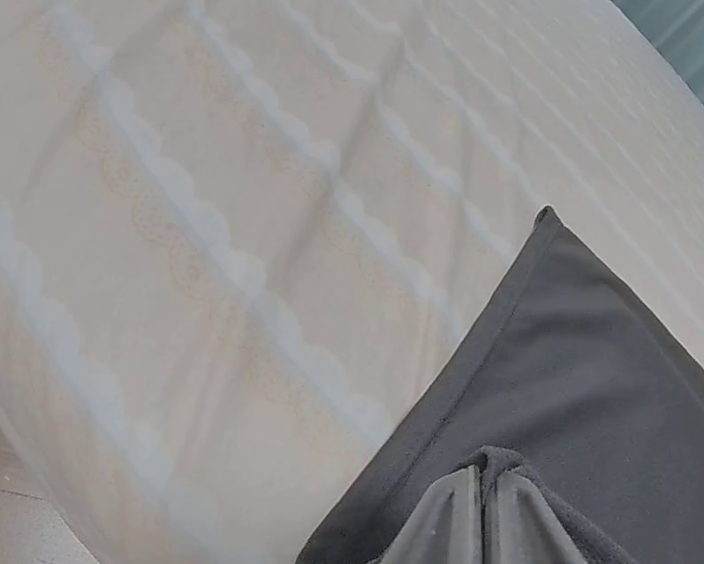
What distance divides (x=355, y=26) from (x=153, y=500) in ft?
1.114

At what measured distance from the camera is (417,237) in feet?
0.858

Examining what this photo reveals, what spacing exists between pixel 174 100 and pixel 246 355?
140 millimetres

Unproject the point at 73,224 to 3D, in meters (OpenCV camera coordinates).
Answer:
(-0.119, -0.022, 0.188)

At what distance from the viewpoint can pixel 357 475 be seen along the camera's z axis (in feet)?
0.615

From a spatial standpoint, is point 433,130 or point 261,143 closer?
point 261,143

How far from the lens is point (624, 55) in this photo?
29.05 inches

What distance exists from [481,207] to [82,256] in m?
0.235

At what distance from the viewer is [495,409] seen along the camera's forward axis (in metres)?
0.222

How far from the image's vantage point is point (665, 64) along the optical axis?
939 millimetres

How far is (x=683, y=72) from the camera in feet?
3.779

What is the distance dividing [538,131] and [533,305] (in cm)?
20.6

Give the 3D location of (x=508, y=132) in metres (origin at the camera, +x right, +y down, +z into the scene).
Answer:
(0.129, -0.128, 0.362)

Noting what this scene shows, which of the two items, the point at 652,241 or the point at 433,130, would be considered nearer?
the point at 433,130

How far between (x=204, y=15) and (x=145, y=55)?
0.191 ft

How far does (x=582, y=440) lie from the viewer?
0.764 feet

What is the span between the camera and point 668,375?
29.0 cm

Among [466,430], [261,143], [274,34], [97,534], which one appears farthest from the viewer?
[274,34]

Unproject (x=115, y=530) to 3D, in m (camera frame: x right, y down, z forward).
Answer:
(-0.093, 0.092, 0.160)

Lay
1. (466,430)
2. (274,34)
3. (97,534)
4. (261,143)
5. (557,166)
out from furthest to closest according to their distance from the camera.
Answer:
(557,166) > (274,34) > (261,143) > (466,430) > (97,534)

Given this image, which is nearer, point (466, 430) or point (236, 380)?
point (236, 380)

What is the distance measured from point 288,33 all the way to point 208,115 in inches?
4.22

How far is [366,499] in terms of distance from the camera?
0.179 m
